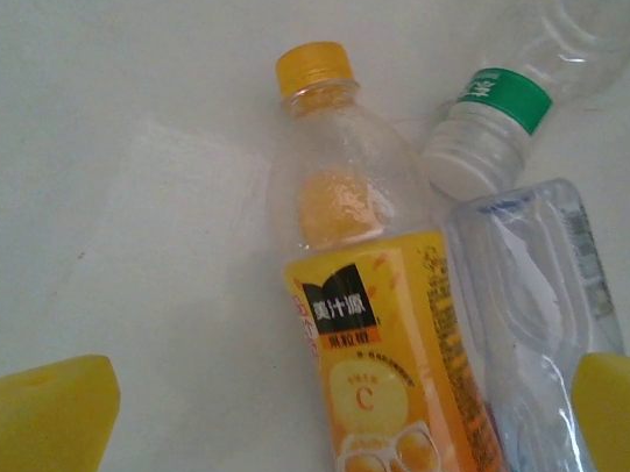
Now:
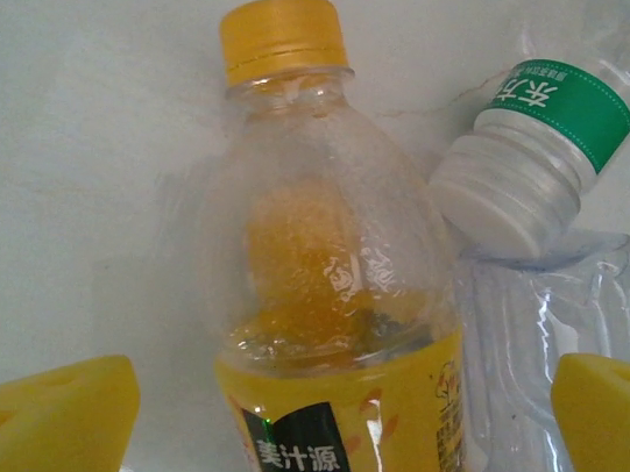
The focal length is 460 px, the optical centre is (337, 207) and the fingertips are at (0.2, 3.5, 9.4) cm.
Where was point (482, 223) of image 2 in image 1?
[457, 176]
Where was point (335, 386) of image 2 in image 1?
[358, 253]
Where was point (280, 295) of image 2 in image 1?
[321, 211]
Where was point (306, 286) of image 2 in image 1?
[337, 202]
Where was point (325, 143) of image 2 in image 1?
[343, 124]
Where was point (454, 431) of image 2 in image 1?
[442, 297]
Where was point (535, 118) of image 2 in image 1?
[484, 104]
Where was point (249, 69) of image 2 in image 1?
[295, 85]
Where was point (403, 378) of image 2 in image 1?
[400, 248]
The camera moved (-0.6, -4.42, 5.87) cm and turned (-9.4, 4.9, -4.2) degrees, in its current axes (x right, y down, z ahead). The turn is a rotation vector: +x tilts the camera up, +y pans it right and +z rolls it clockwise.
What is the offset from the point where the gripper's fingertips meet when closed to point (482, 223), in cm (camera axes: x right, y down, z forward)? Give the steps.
Same point in image 1: (457, 176)
Lens distortion: small
With the camera's turn undone = (457, 176) rotated by (9.4, -4.9, 4.2) degrees = (423, 108)
Disparity in y = 108 - 223 = -115 px
Pixels from centre = 108 - 207 = -99 px
Depth = (focal length * move down - pixels from centre * move ahead) / disparity = (460 * (-4.42) - (-99) * 5.87) / (-115) = (-2033.2 - (-581.13)) / (-115) = -1452.07 / (-115) = 12.6 cm
Right of the camera = (x - centre x) * depth / focal length = (482 - 337) * 12.6 / 460 = 4.0 cm
Down from the camera = (y - centre y) * depth / focal length = (223 - 207) * 12.6 / 460 = 0.4 cm
Offset = (right, down, depth) - fingertips = (4.0, 0.4, 12.6) - (0.2, 3.5, 9.4) = (3.8, -3.1, 3.2) cm
Would closing now pinch that exact spot? no
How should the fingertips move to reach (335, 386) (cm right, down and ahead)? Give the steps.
Same point in image 1: (358, 253)
Lens distortion: small
With the camera's turn undone = (358, 253) rotated by (9.4, -4.9, 4.2) degrees = (318, 177)
Disparity in y = 177 - 386 = -209 px
Pixels from centre = 177 - 207 = -30 px
Depth = (focal length * move down - pixels from centre * move ahead) / disparity = (460 * (-4.42) - (-30) * 5.87) / (-209) = (-2033.2 - (-176.1)) / (-209) = -1857.1 / (-209) = 8.9 cm
Right of the camera = (x - centre x) * depth / focal length = (335 - 337) * 8.9 / 460 = 0.0 cm
Down from the camera = (y - centre y) * depth / focal length = (386 - 207) * 8.9 / 460 = 3.5 cm
Offset = (right, down, depth) - fingertips = (0.0, 3.5, 8.9) - (0.2, 3.5, 9.4) = (-0.2, 0.0, -0.5) cm
Would closing now pinch that exact spot? yes
